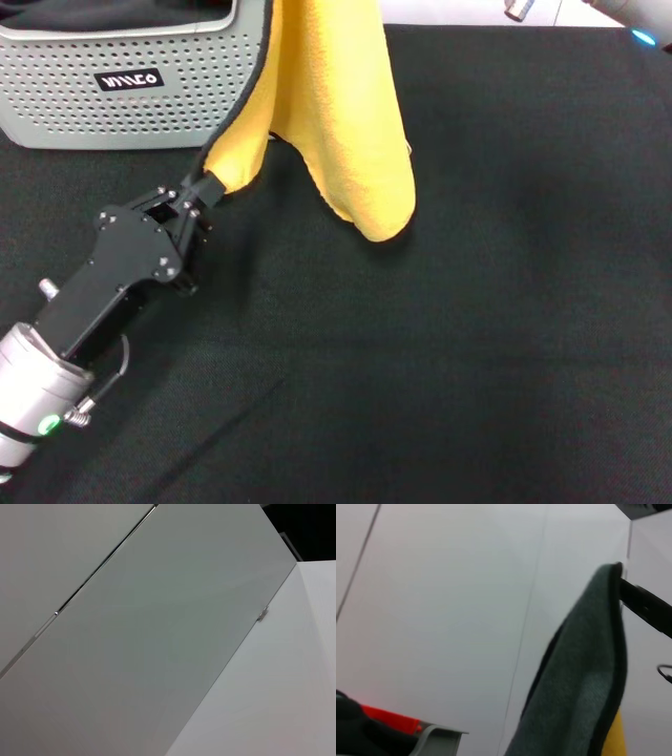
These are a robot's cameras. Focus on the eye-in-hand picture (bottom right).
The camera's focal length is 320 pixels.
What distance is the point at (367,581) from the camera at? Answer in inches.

20.8 in

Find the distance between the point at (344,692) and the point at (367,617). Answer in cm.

12.1 cm

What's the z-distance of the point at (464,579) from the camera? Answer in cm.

65.7 cm

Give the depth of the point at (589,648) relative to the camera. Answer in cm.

17.4 cm

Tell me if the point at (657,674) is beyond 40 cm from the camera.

Yes

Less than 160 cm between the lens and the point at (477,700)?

Yes

